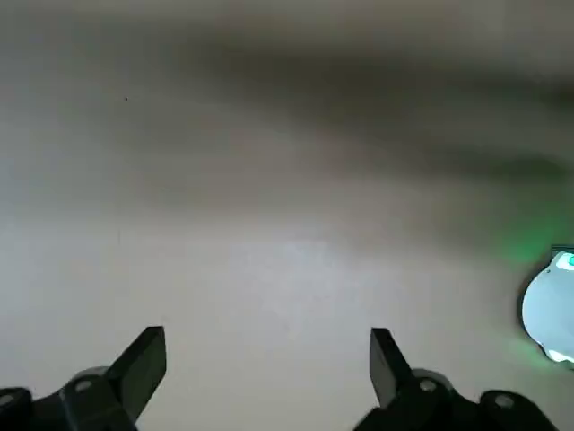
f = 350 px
**Question:** What's the camera's distance to the spot at [192, 112]? Measure in inches. A rough figure will do. Use a full sentence.
**Answer:** The spot at [192, 112] sits 19 in from the camera.

**Question:** How do the spot at [518, 24] and the spot at [158, 163] compare, which is closer to the camera? Use a full sentence.
**Answer:** Checking the spot at [518, 24] against the spot at [158, 163], the one with less depth is the spot at [158, 163].

**Question:** which is deeper the spot at [509, 291] or the spot at [280, 40]
Use a full sentence.
**Answer:** Between the spot at [280, 40] and the spot at [509, 291], the one that lies farther from the camera is the spot at [509, 291].

**Question:** is the camera less than 30 in away from the spot at [78, 188]
(yes/no)
**Answer:** Yes

